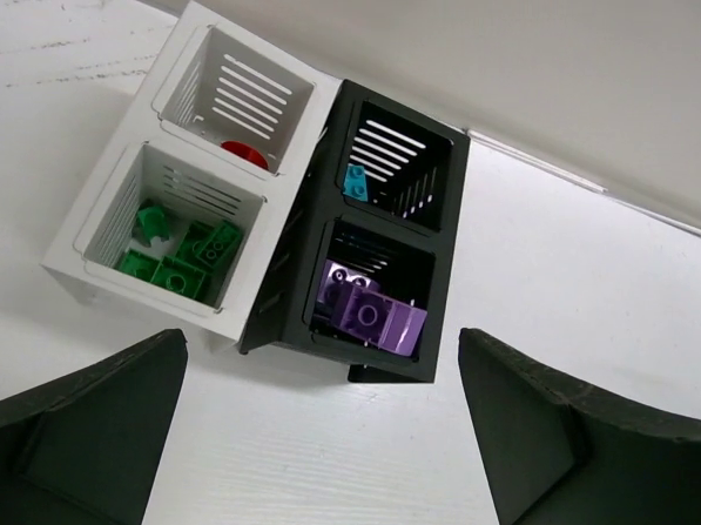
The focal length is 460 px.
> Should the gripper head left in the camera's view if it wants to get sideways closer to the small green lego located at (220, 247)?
yes
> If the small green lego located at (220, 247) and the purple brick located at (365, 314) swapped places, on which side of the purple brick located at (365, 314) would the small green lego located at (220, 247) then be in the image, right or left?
right
